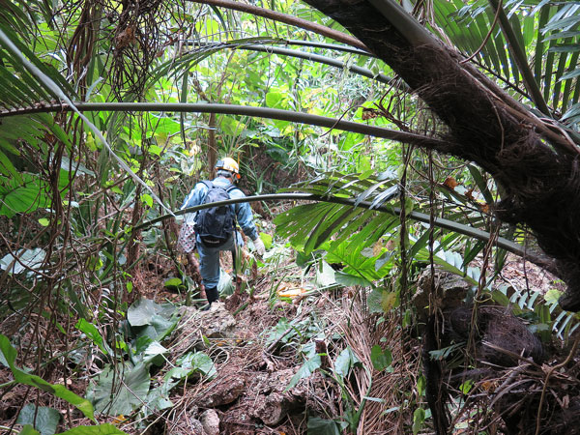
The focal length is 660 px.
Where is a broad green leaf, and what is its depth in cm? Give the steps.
Position in the image: (120, 390)
Edge pixels: (92, 402), (148, 375)
Size in pixels = sqrt((148 - 92)**2 + (402 - 375)**2) = 62 px
Real size ~ 45.1 cm
Depth = focal length * real size / size in pixels = 660 * 45.1 / 62 = 480.1 cm
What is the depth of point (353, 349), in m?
4.869
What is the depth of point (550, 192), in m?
3.150
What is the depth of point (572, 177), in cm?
314.4
